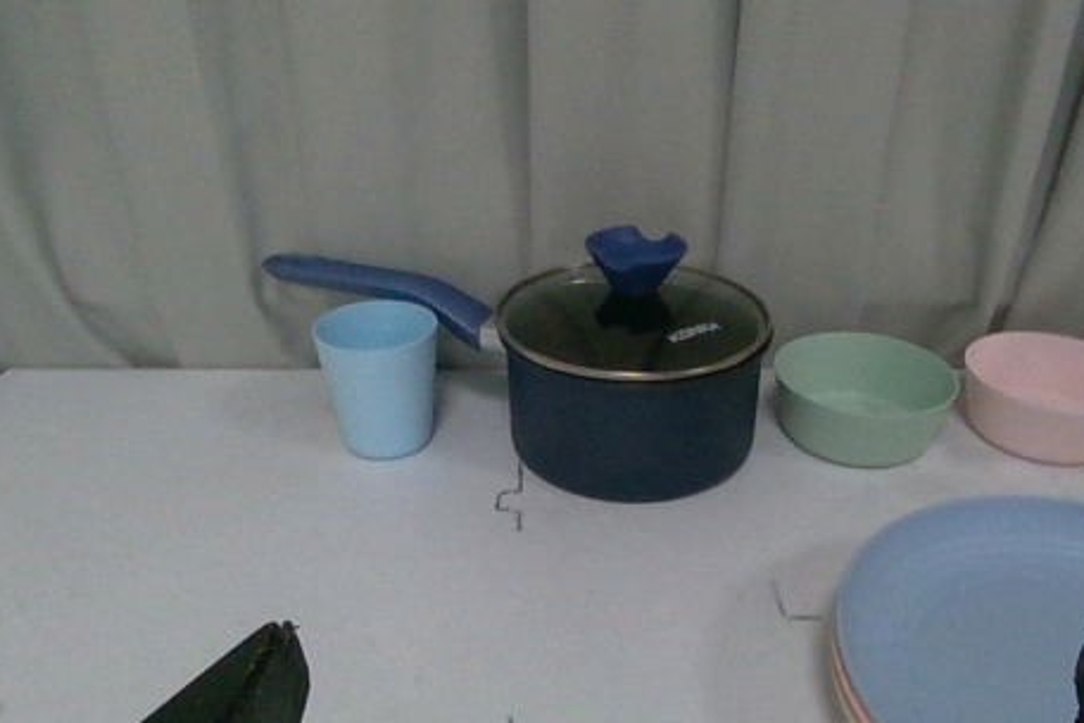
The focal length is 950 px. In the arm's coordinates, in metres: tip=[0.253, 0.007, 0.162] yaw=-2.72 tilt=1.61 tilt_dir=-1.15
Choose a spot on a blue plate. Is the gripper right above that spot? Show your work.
Blue plate: pixel (1059, 645)
Where the gripper would land: below the image
Gap right in the image ~ 0.223 m
Gap up in the image ~ 0.268 m
Image right, in the arm's axes = (cos(yaw), sin(yaw)) = (cos(-2.72), sin(-2.72)) = (-0.912, -0.409)
Image up, in the arm's axes = (-sin(yaw), cos(yaw)) = (0.409, -0.912)
Move = gap right * image right + gap up * image up = 0.223 * (-0.912, -0.409) + 0.268 * (0.409, -0.912) = (-0.094, -0.336) m
Goal = tip + move = (0.253, 0.007) + (-0.094, -0.336) = (0.159, -0.329) m
Length of the move = sqrt((-0.094)**2 + (-0.336)**2) = 0.349 m
Lined up (within 0.02 m)? 0.349 >= 0.02, so no
